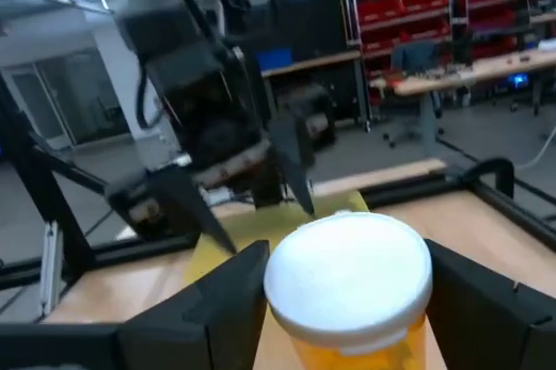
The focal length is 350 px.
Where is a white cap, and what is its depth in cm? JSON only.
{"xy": [349, 270], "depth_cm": 8.5}
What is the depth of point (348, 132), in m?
4.357
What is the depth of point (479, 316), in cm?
7.1
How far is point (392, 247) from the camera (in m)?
0.089
